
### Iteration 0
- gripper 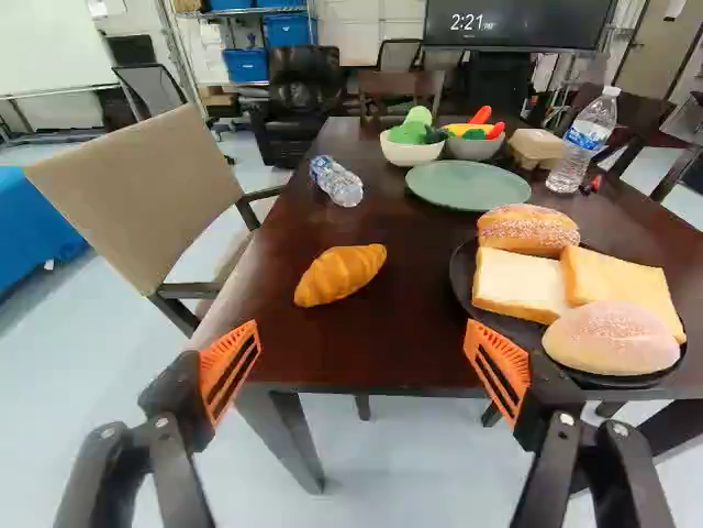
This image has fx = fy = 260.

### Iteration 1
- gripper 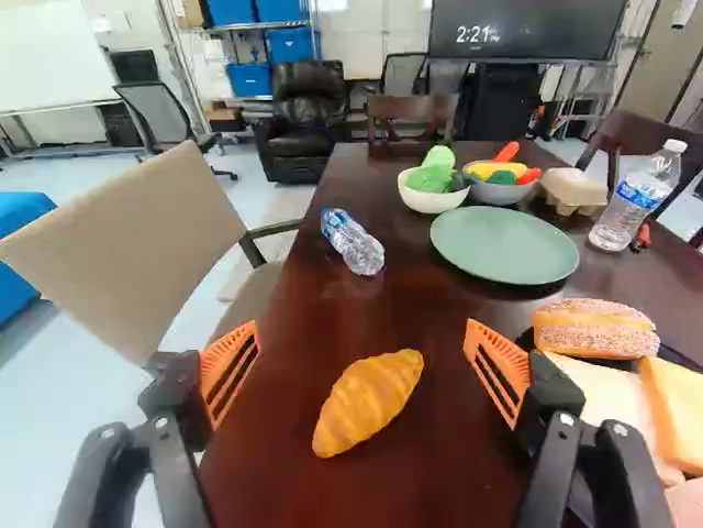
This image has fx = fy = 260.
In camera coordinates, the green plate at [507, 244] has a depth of 0.498 metres.
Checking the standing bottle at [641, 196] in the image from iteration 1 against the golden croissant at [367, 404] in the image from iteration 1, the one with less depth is the golden croissant.
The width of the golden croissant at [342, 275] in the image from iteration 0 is 0.065 metres.
